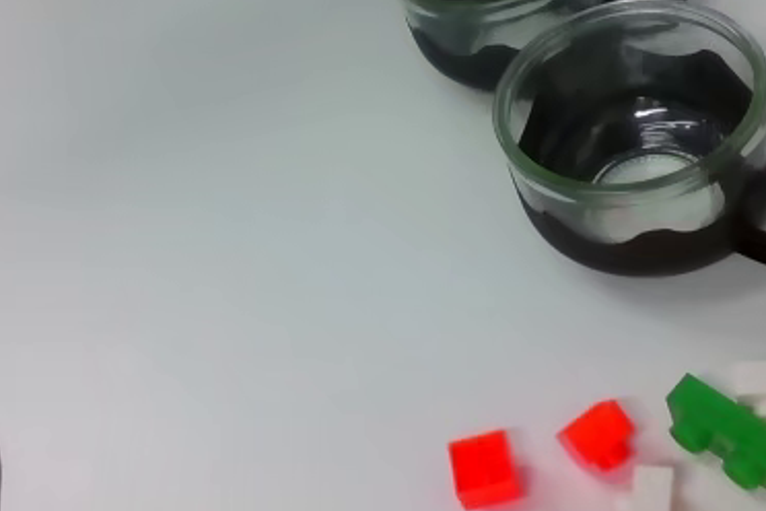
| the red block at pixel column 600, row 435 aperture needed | 1.6 centimeters. |
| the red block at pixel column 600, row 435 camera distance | 31.7 centimeters. |
